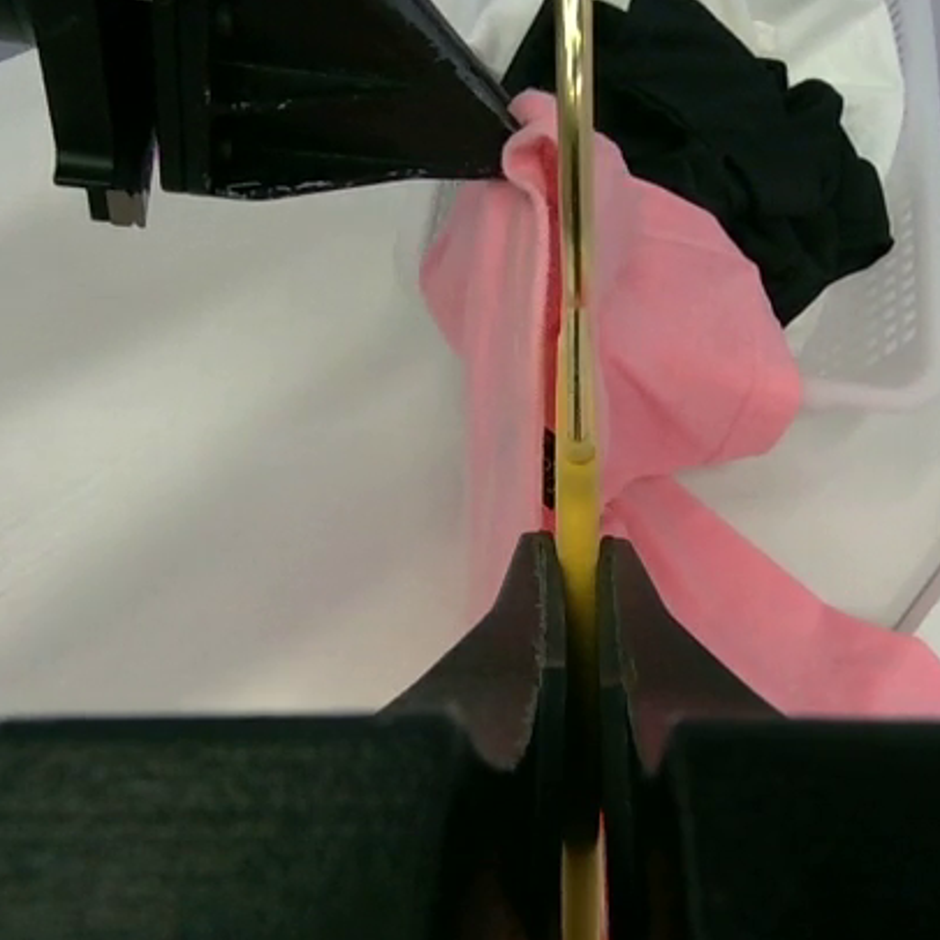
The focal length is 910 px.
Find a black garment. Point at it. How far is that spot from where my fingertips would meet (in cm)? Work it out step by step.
Where the fingertips would meet: pixel (584, 556), depth ≈ 14.9 cm
Black garment: pixel (707, 121), depth ≈ 41.9 cm
Forward = object depth − fingertip depth = 41.9 − 14.9 = 27.0 cm
Right of the fingertips ≈ 5.4 cm
Down from the fingertips ≈ -16.6 cm
Distance = √(forward² + right² + down²) = √(27.0² + 5.4² + (-16.6)²) = 32.2 cm
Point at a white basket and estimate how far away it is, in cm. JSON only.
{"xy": [876, 334], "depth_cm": 47.4}
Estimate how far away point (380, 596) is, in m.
0.433
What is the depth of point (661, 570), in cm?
46.5
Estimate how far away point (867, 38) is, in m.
0.511
